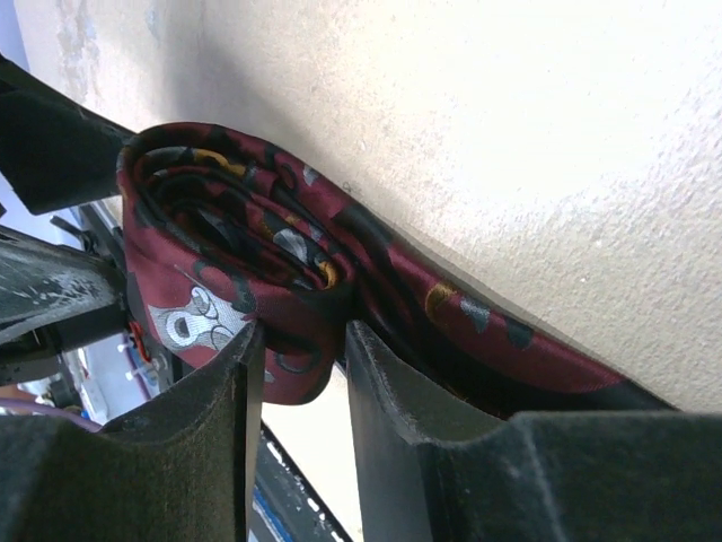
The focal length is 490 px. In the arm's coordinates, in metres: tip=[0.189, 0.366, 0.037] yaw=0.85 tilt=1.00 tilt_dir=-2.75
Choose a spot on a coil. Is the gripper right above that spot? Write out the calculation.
Coil: pixel (240, 236)
Going straight down, the gripper lands at: (305, 329)
Error right in the image ≈ -0.036 m
Error up in the image ≈ 0.018 m
Image right, in the arm's axes = (cos(yaw), sin(yaw)) = (cos(0.85), sin(0.85)) = (0.660, 0.751)
Image up, in the arm's axes = (-sin(yaw), cos(yaw)) = (-0.751, 0.660)
Move = error right · image right + error up · image up = -0.036 · (0.660, 0.751) + 0.018 · (-0.751, 0.660) = (-0.037, -0.015) m
Goal = tip + move = (0.189, 0.366) + (-0.037, -0.015) = (0.152, 0.351) m
Distance to move = √((-0.037)² + (-0.015)²) = 0.040 m
Lined up (within 0.02 m)? 0.040 ≥ 0.02, so no
